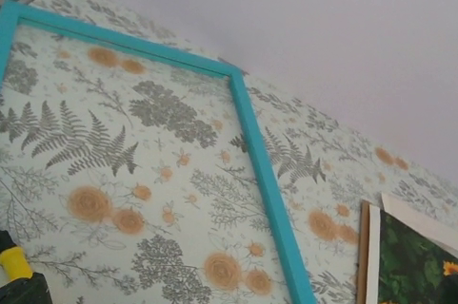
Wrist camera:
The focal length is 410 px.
Tell me the sideways distance I'd have to cover to line up with the screwdriver at [11, 259].
a: left: 17 cm
b: right: 17 cm
a
If the gripper moves 9 cm in the direction it points, is it still short of the screwdriver at [11, 259], or not?
a: No
b: Yes
b
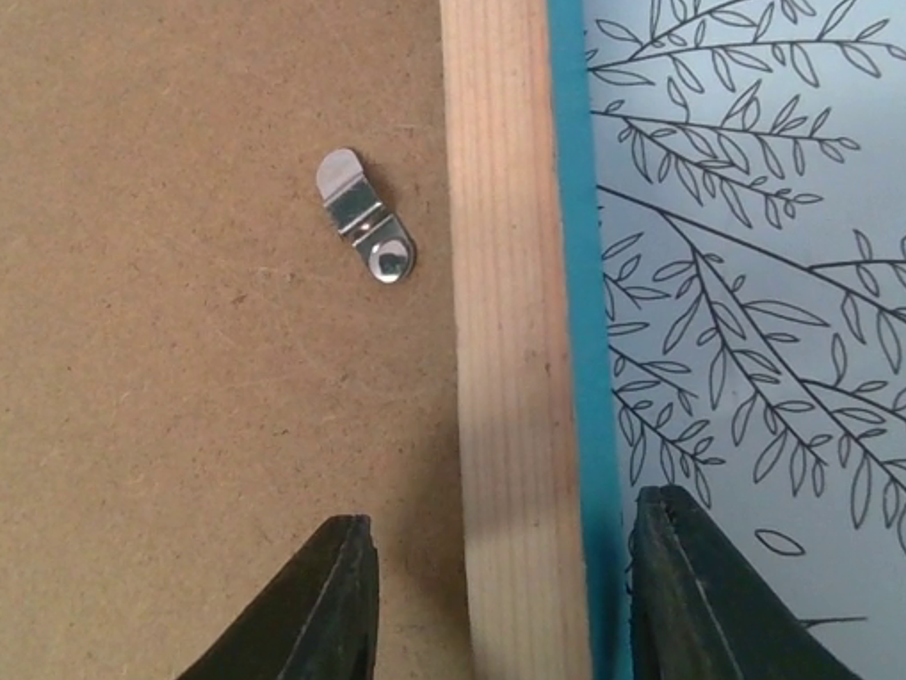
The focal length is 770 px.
Tell me the sideways distance I'd have to cover to line up with the brown backing board at [66, 364].
a: left: 7 cm
b: right: 7 cm
a
If the gripper moves 3 cm in the direction it points, is it still short of the brown backing board at [66, 364], or not?
a: No
b: Yes
b
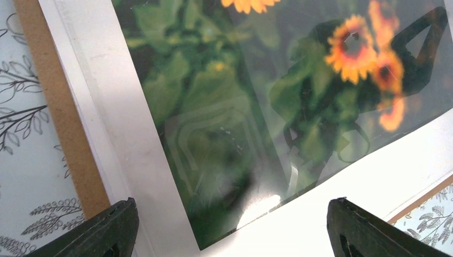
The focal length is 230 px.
Tell me the sideways distance I'd have to cover to line up with the brown backing board at [82, 166].
a: left: 6 cm
b: right: 6 cm
a
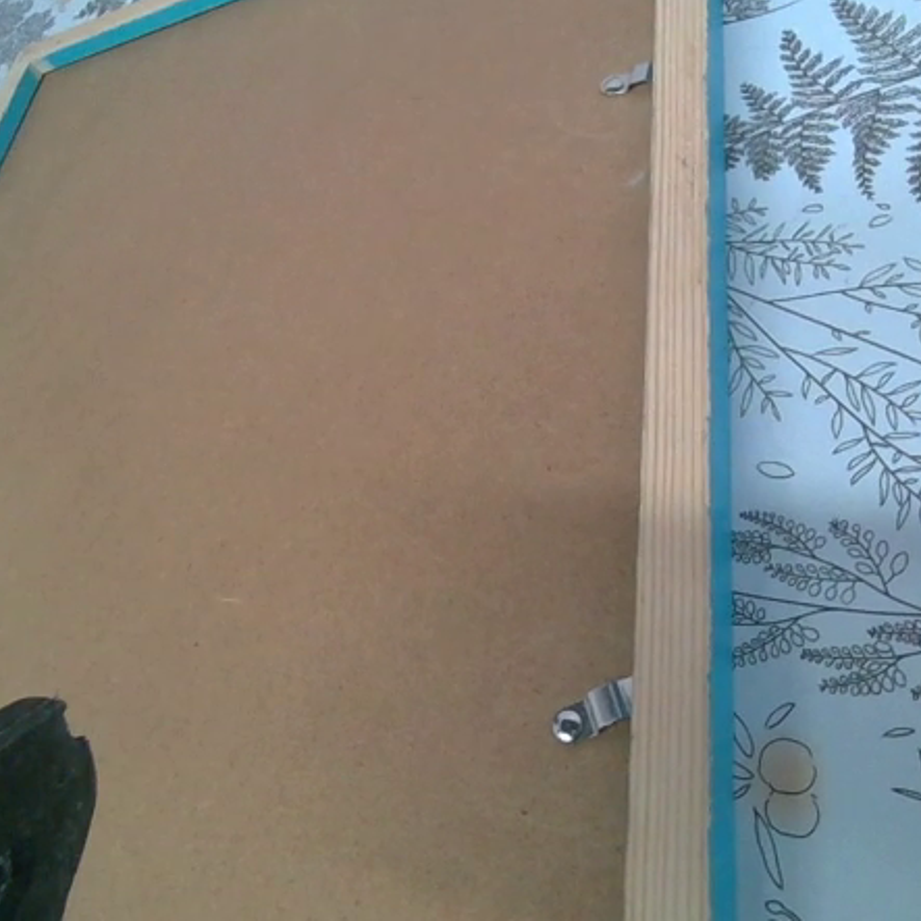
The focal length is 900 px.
Tell me the sideways distance I'd have to cover to line up with the brown backing board at [242, 506].
a: right: 8 cm
b: left: 8 cm
b
